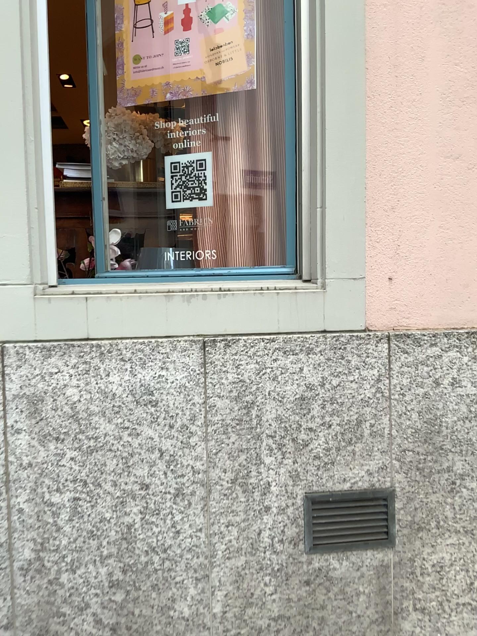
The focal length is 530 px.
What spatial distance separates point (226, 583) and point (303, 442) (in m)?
0.53

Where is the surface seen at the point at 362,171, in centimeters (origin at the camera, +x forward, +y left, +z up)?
(176, -42, 46)

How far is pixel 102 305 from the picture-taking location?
1.70m

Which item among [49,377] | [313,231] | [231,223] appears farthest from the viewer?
[231,223]

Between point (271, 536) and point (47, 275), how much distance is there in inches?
44.5

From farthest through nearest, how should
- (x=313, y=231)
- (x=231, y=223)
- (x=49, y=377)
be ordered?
(x=231, y=223)
(x=313, y=231)
(x=49, y=377)

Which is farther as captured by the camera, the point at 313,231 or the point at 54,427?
the point at 313,231

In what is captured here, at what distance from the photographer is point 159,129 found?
2219mm

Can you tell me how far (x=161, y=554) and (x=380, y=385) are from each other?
2.98 ft

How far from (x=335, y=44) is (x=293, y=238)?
640 millimetres

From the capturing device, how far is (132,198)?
96.4 inches

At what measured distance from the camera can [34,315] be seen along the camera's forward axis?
66.0 inches

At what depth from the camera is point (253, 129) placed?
7.31 ft

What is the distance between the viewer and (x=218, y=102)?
7.43 feet

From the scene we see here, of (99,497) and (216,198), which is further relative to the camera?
(216,198)

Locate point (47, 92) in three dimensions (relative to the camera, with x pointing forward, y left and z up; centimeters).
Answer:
(178, 64, 74)

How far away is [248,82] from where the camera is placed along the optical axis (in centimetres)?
205

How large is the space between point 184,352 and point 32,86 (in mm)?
979

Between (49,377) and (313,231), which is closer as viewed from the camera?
(49,377)

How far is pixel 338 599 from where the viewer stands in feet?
5.88

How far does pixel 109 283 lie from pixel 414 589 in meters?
1.47

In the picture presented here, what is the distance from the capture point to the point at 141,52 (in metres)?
2.15

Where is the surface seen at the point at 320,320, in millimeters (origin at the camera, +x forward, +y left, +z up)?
(1773, -278, -32)
